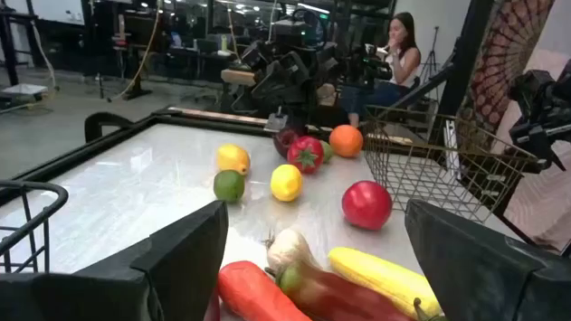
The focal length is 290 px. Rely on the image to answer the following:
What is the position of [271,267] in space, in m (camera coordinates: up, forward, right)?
(-0.111, 0.303, -0.014)

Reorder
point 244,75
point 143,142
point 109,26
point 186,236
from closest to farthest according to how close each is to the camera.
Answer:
point 186,236
point 143,142
point 244,75
point 109,26

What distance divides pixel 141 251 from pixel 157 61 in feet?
15.414

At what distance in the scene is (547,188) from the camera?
2179 millimetres

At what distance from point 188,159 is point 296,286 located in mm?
380

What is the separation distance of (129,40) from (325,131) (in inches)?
157.66

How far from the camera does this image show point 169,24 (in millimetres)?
3925

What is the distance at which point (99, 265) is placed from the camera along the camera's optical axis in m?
0.062

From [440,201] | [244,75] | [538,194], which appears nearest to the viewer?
[440,201]

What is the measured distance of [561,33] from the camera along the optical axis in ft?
7.593

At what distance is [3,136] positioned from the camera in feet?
8.375

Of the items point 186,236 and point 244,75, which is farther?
point 244,75

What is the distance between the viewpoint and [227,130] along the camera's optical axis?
75.6 centimetres

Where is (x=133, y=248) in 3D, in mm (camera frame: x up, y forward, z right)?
(-21, 69, -36)

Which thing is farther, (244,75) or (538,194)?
(538,194)

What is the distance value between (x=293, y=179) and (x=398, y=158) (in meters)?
0.381

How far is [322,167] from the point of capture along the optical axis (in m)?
0.614

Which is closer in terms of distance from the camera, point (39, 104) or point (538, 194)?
point (538, 194)

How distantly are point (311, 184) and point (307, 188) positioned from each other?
0.056ft

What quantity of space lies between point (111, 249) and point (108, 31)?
15.339ft

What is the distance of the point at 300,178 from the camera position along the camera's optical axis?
1.525 feet

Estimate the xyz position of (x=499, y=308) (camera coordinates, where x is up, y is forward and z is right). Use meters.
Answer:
(-0.033, 0.064, 0.048)

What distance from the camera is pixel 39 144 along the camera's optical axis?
8.133ft
